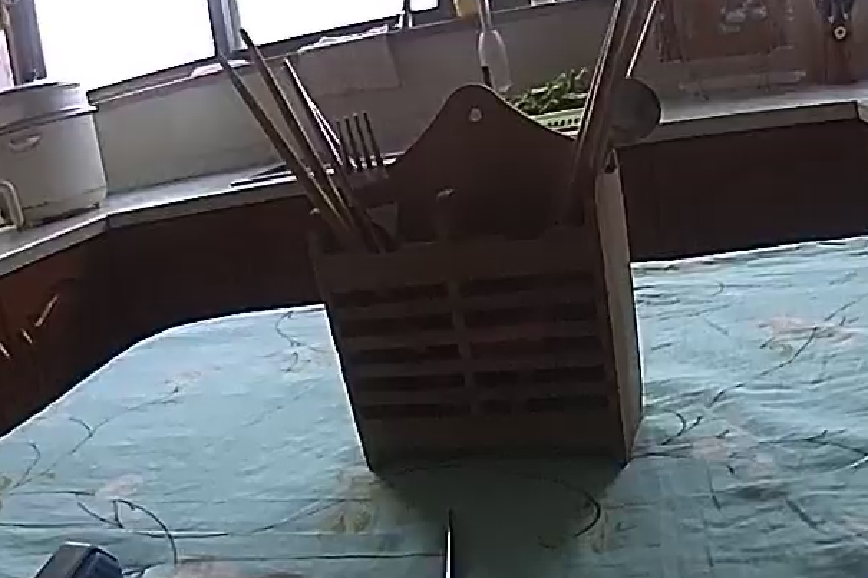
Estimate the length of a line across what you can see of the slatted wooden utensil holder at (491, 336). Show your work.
Actual size ≈ 17.8 cm
Edge pixels: (456, 92), (489, 453)
Size in pixels = √((489 − 456)² + (453 − 92)²) = 363 px
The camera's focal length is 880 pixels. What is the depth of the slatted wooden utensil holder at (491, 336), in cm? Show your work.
Depth = focal length × actual size / size in pixels = 880 × 17.8 / 363 = 43.2 cm
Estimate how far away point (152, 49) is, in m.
2.168
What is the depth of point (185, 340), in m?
0.726
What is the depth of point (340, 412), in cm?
50.9
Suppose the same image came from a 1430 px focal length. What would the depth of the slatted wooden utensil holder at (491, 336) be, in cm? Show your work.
Depth = focal length × actual size / size in pixels = 1430 × 17.8 / 363 = 70.1 cm
